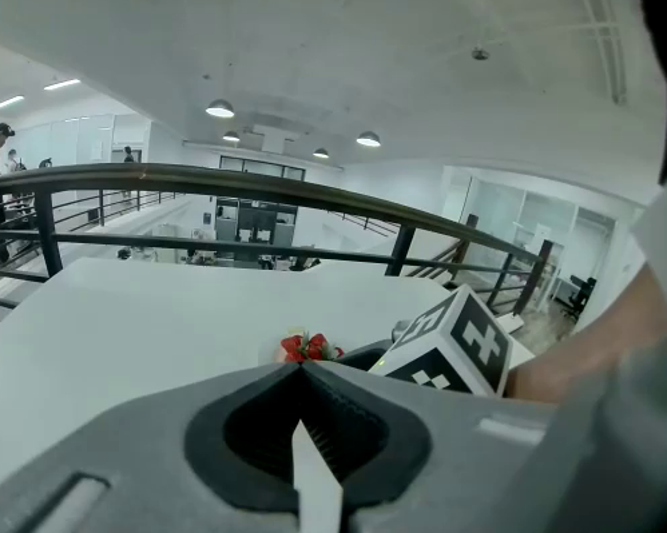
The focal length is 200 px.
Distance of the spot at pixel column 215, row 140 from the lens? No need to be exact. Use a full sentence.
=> The spot at pixel column 215, row 140 has a depth from the camera of 4.8 metres.
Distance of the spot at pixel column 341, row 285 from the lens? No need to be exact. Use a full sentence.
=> The spot at pixel column 341, row 285 has a depth from the camera of 0.6 metres.
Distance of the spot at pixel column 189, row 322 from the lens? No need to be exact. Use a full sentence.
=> The spot at pixel column 189, row 322 has a depth from the camera of 0.3 metres.
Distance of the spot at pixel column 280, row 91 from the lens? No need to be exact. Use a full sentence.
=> The spot at pixel column 280, row 91 has a depth from the camera of 3.7 metres.
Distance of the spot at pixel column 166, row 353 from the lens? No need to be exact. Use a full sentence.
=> The spot at pixel column 166, row 353 has a depth from the camera of 0.2 metres.
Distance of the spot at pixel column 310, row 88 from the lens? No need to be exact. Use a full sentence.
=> The spot at pixel column 310, row 88 has a depth from the camera of 3.7 metres.
